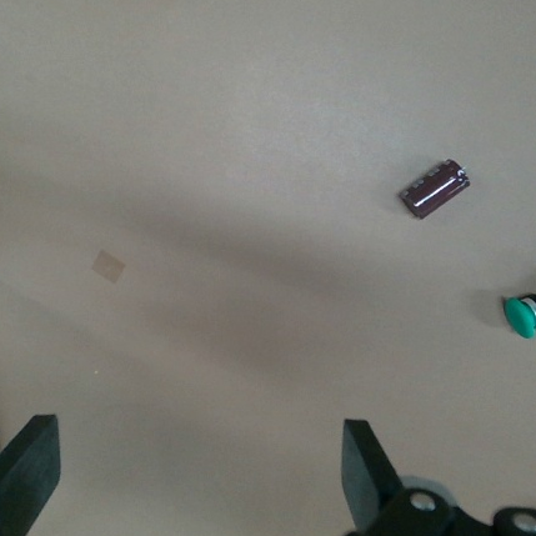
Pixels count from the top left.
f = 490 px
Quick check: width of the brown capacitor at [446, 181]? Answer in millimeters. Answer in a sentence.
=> Measured across, the brown capacitor at [446, 181] comes to 28 millimeters.
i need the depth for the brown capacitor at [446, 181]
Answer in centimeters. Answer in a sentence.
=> The brown capacitor at [446, 181] has a depth from the camera of 41.5 centimeters.
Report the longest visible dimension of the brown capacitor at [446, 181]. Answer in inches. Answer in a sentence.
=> The physical length of the brown capacitor at [446, 181] comes to roughly 2.2 inches.
